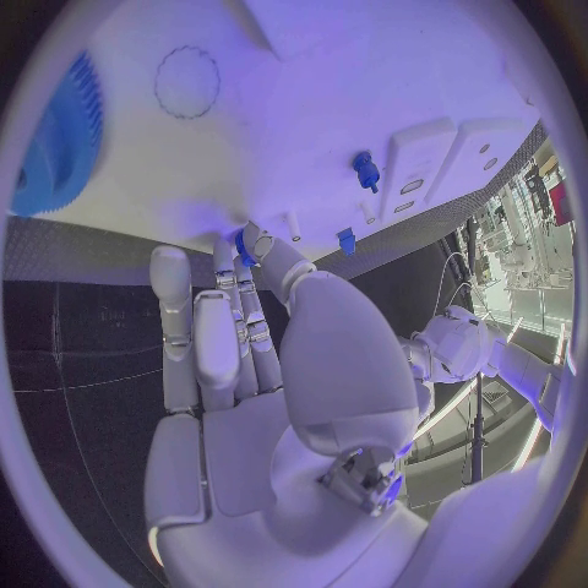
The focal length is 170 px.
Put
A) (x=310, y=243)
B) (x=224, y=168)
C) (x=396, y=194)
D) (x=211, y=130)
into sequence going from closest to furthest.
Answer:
(x=211, y=130)
(x=224, y=168)
(x=396, y=194)
(x=310, y=243)

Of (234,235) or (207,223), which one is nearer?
(207,223)

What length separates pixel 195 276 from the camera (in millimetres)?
179

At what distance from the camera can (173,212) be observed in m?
0.08

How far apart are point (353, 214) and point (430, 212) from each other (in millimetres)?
172

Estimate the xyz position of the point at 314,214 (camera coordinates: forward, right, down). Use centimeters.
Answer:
(14.5, 2.4, -5.8)

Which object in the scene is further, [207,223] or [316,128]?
[207,223]

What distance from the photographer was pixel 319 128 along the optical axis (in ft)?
0.22

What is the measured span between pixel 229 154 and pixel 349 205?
0.12 metres

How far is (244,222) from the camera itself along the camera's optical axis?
0.12 metres

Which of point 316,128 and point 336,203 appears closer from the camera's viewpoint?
point 316,128

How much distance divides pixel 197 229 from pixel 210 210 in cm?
2.1

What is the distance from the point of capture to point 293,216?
13.2 centimetres

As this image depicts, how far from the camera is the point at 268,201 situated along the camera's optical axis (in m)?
0.11

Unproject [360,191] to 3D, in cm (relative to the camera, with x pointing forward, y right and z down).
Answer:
(12.7, 6.3, -7.1)

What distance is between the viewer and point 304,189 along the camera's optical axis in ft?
0.36

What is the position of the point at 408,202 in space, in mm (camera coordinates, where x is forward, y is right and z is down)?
(144, 132, -80)

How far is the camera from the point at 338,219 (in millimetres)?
166

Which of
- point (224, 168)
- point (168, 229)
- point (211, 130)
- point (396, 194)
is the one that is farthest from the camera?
point (396, 194)

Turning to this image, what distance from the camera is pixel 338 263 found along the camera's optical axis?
1.154ft

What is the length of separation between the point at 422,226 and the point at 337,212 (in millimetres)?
248

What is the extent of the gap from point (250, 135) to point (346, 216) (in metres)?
0.13
